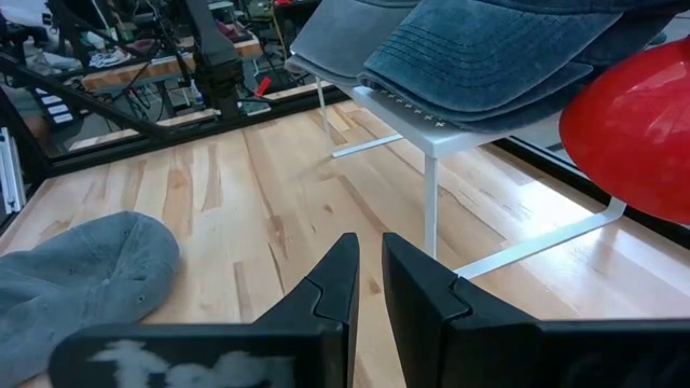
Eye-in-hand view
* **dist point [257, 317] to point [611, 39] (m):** 0.354
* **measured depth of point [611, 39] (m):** 0.231
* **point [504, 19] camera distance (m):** 0.220
